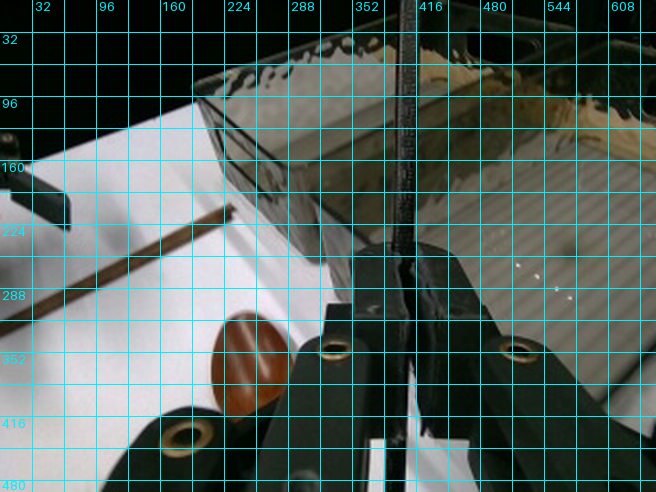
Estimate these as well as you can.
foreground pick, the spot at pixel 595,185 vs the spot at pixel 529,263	The spot at pixel 529,263
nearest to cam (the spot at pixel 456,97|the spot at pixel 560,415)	The spot at pixel 560,415
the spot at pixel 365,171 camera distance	9.3 in
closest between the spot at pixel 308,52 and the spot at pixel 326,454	The spot at pixel 326,454
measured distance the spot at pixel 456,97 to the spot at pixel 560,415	10.1 in
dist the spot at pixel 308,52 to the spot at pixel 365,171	7.4 in
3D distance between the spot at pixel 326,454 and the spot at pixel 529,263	9.6 in
